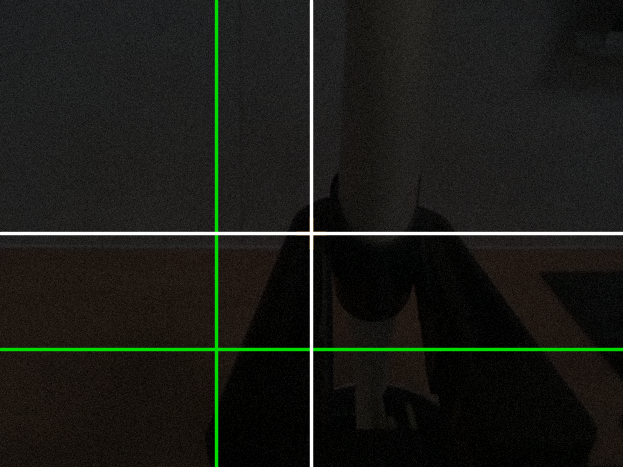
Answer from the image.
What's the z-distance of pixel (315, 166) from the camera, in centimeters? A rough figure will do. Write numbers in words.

seventy centimetres

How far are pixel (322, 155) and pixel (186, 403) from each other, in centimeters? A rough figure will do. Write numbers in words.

forty centimetres

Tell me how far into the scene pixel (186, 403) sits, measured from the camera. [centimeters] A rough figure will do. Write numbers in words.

forty-nine centimetres

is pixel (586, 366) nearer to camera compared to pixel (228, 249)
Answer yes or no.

yes

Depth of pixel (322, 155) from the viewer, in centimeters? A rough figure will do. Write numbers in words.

sixty-nine centimetres

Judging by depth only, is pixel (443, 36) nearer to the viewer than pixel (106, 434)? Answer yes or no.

no

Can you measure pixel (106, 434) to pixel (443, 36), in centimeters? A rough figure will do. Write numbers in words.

sixty-three centimetres

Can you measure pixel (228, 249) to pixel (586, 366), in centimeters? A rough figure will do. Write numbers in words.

fifty-six centimetres

